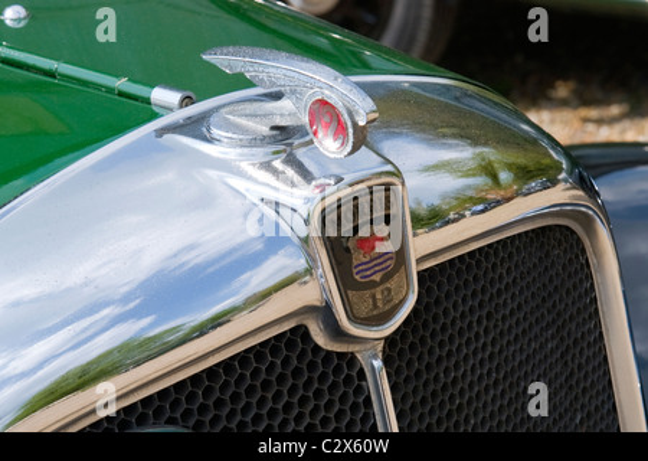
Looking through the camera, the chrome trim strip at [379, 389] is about 1.2 m away.
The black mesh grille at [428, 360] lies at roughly 1.2 m from the camera.
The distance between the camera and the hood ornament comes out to 1.1 m.
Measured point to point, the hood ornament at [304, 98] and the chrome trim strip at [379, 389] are 0.2 m apart.
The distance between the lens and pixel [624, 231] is 1.5 m.
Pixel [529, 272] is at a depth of 1.3 m.
